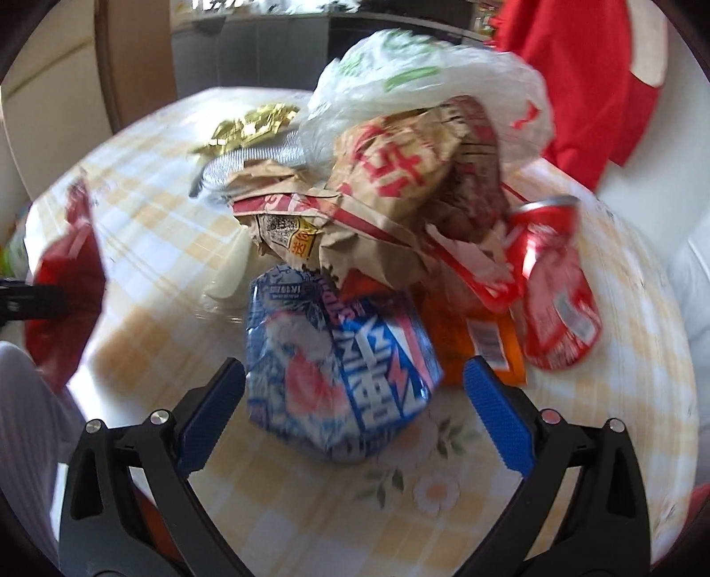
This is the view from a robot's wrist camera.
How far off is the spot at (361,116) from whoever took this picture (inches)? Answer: Approximately 5.5 in.
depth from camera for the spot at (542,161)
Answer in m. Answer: Approximately 0.367 m.
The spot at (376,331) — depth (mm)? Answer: Approximately 131 mm.
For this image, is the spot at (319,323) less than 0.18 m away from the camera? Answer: Yes.
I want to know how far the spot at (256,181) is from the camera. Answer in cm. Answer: Approximately 15.6 cm.
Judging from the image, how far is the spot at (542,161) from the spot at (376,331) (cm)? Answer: Approximately 46.7 cm.
